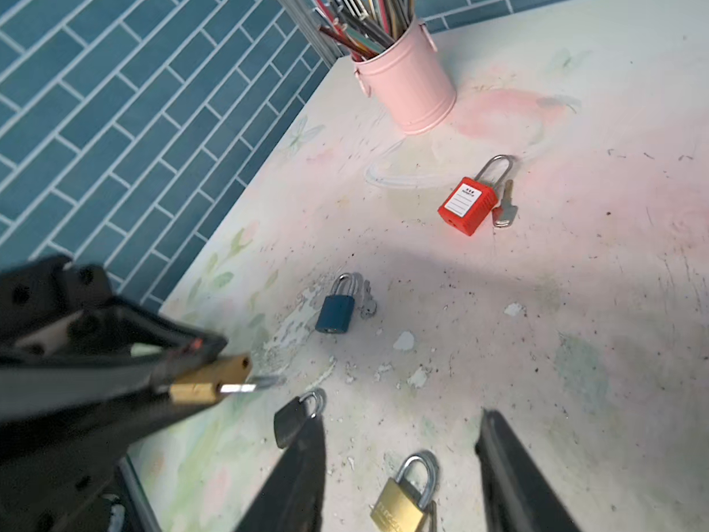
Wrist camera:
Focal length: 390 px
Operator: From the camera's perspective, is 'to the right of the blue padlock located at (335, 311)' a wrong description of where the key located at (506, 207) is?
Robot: no
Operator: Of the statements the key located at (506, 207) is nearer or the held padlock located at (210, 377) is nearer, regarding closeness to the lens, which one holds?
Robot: the held padlock is nearer
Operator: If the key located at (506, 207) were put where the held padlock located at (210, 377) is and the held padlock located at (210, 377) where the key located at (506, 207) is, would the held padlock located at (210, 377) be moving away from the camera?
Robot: yes
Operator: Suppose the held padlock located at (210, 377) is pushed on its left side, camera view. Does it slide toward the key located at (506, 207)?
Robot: yes
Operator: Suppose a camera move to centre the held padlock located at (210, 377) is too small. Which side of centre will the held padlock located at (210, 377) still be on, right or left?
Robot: left
